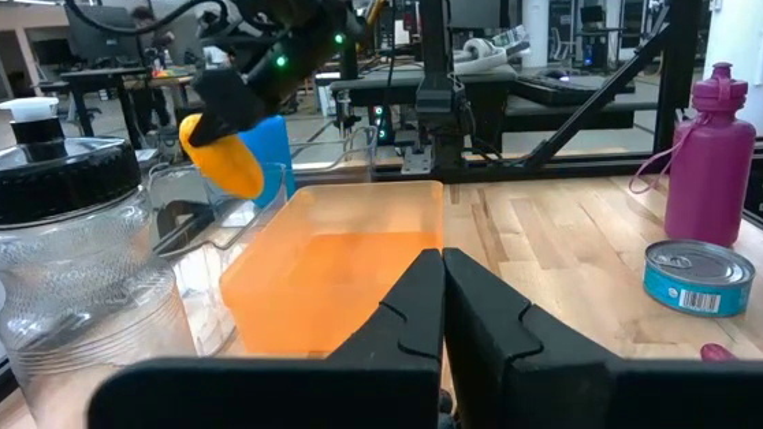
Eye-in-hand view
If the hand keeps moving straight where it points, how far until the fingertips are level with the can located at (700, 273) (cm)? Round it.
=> Around 24 cm
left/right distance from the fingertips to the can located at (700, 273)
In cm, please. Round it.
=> Right by 25 cm
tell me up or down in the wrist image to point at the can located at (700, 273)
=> Down
